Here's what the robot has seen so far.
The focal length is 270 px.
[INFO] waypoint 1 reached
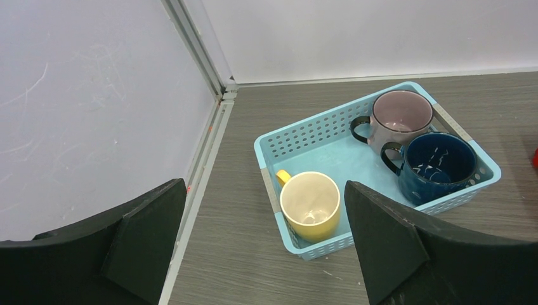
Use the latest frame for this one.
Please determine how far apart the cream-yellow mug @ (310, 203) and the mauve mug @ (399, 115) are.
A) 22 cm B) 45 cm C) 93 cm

A)

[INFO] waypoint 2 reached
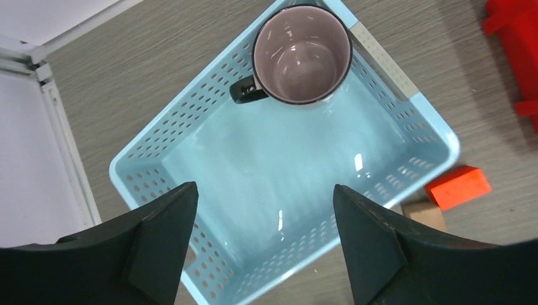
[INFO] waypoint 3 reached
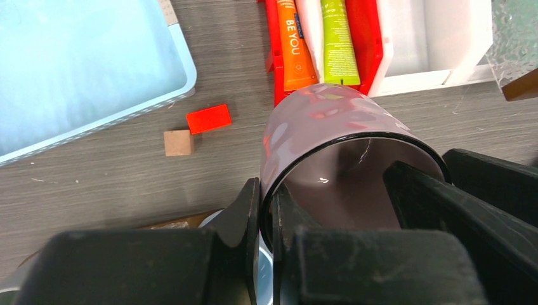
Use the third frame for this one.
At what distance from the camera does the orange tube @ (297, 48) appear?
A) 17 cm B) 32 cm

B)

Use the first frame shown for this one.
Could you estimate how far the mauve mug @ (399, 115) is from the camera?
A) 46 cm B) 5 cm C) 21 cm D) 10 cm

A)

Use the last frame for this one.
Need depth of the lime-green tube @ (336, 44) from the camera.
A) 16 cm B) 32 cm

B)

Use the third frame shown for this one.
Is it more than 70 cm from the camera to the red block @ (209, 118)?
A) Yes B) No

B)

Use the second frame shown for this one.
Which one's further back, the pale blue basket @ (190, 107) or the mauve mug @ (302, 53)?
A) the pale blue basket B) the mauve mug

A)

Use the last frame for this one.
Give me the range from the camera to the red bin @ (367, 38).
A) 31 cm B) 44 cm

A)

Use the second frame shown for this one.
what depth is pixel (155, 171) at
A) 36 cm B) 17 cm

A)

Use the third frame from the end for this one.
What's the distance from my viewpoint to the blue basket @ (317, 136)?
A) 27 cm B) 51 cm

B)

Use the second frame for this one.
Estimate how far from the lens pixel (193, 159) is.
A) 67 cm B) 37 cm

B)

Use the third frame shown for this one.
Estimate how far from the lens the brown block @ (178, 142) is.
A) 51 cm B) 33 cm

B)

